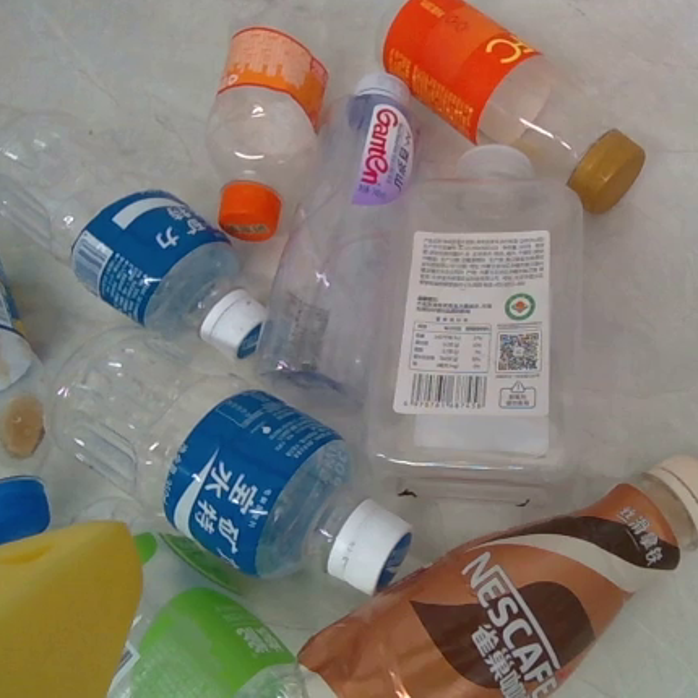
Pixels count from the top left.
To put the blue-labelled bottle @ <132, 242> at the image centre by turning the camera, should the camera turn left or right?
Left.
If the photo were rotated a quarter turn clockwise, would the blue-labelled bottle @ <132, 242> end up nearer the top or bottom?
Top.
